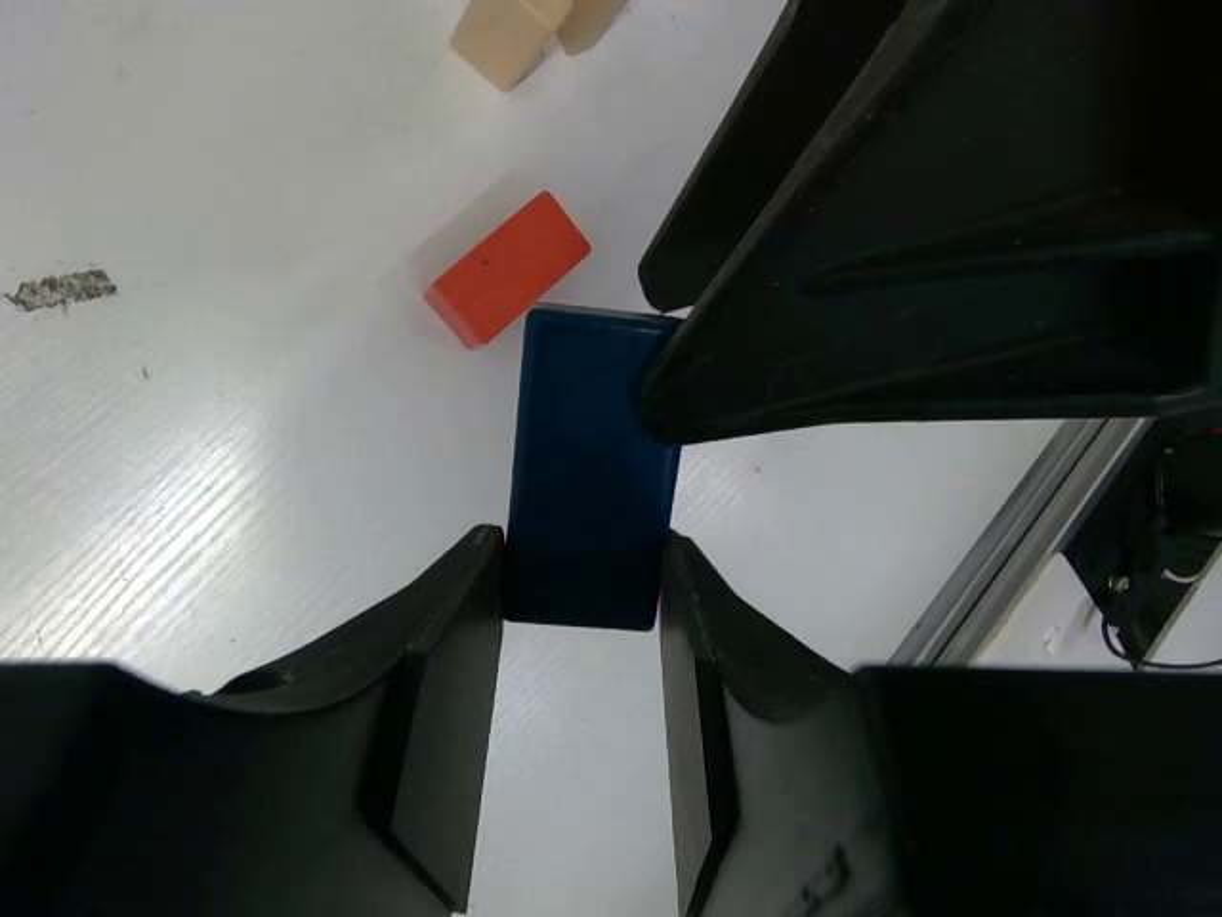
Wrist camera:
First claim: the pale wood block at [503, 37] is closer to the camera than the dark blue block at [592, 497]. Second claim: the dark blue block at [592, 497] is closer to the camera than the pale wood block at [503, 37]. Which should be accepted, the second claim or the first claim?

the second claim

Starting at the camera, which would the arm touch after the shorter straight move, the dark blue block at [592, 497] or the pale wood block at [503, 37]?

the dark blue block

